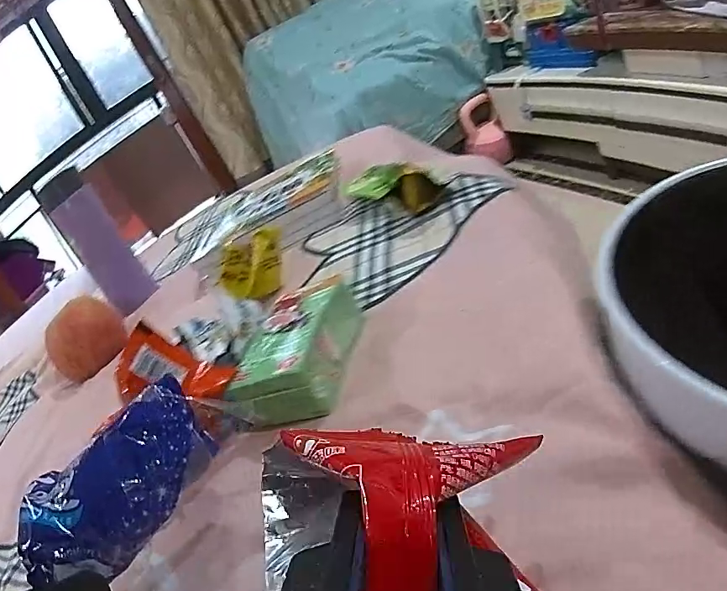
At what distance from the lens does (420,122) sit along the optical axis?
168.7cm

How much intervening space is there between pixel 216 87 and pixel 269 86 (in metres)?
0.362

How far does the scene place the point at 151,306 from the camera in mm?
559

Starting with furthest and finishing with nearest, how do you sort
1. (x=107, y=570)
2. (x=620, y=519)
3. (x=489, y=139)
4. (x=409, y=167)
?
(x=489, y=139)
(x=409, y=167)
(x=107, y=570)
(x=620, y=519)

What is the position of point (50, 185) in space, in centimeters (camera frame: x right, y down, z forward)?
(-36.8, -14.2, 52.3)

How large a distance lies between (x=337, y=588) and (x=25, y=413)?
59.9 centimetres

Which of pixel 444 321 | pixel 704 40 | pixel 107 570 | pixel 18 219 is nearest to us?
pixel 107 570

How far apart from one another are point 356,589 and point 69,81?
434.3 centimetres

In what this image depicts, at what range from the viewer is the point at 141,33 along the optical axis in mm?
2215

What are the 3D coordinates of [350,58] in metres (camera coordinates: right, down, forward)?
(-0.056, -0.871, 1.753)

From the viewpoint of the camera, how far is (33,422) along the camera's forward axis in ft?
1.553

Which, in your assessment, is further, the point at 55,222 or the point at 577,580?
the point at 55,222

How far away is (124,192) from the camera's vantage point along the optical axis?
366.7cm

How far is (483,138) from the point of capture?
67.51 inches

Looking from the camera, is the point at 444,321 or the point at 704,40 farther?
the point at 704,40

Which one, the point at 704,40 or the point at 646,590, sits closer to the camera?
the point at 646,590

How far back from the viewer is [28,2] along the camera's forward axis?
252.9cm

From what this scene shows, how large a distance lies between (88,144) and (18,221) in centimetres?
82.6

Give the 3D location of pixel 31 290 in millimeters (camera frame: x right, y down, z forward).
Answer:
(-2181, -117, 2905)

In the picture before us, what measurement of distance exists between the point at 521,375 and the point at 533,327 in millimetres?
29

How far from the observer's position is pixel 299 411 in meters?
0.255

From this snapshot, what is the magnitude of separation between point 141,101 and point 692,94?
3.797 meters

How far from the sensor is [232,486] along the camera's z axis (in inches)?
9.55
